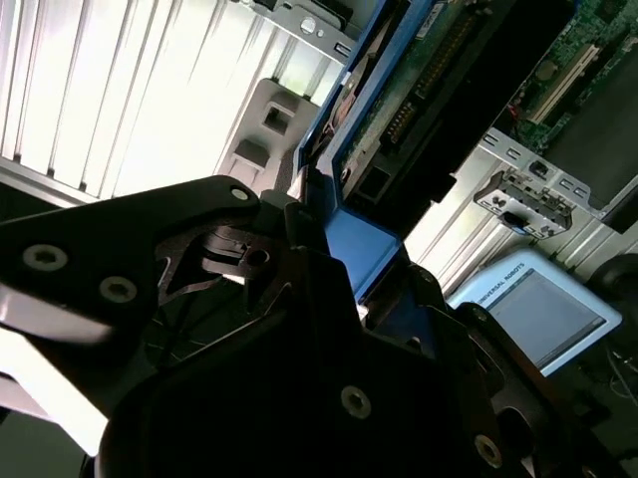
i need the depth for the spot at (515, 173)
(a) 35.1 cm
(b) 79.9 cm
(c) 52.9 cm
a

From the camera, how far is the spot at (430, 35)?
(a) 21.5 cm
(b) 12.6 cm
b

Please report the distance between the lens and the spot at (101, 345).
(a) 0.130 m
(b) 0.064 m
b

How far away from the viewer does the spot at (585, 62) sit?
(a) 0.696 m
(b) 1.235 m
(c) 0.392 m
c

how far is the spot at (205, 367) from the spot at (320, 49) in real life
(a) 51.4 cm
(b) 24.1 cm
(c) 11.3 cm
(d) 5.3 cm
b

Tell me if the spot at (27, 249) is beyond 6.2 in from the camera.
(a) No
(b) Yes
a

